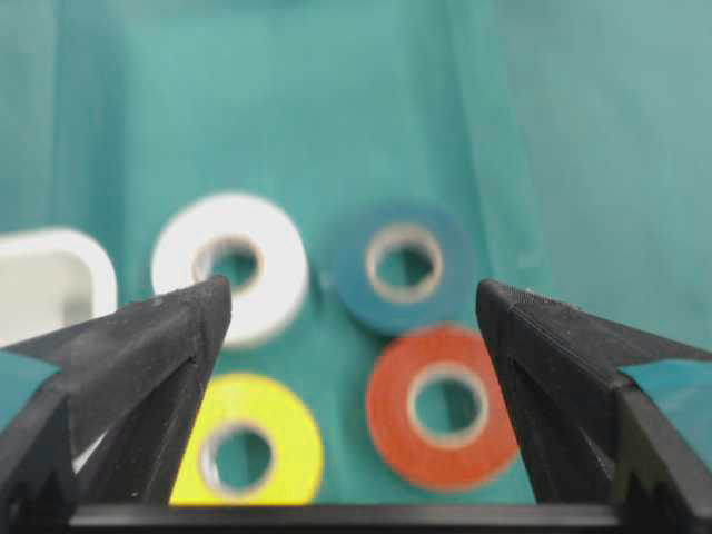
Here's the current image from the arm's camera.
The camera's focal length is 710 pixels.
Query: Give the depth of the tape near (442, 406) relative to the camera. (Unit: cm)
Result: about 34.6 centimeters
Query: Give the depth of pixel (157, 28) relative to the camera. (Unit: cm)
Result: about 44.0 centimeters
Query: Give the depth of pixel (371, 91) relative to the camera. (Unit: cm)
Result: about 41.3 centimeters
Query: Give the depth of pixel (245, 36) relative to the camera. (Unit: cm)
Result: about 43.3 centimeters
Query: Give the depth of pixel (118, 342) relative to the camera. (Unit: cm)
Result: about 11.4 centimeters
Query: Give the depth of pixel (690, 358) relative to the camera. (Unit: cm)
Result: about 10.4 centimeters
